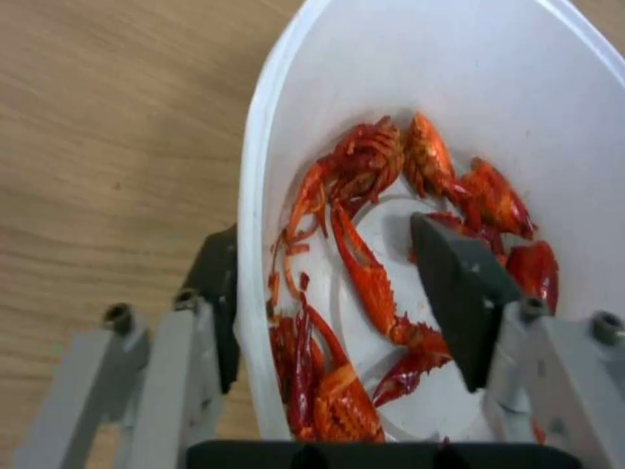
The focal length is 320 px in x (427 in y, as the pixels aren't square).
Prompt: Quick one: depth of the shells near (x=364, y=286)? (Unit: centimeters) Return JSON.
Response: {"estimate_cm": 17.4}

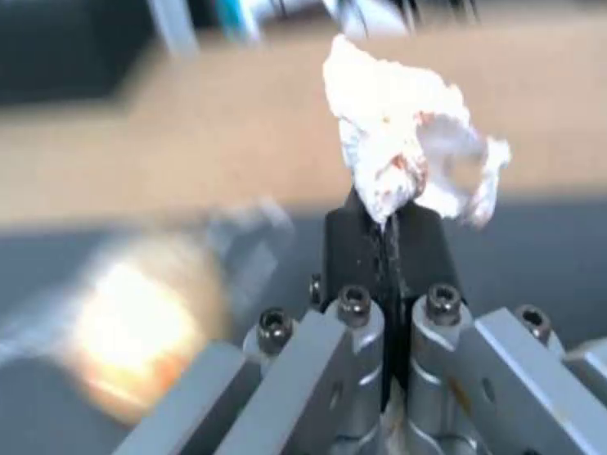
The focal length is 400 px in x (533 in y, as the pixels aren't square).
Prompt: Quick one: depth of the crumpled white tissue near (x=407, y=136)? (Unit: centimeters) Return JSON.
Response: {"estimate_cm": 12.5}

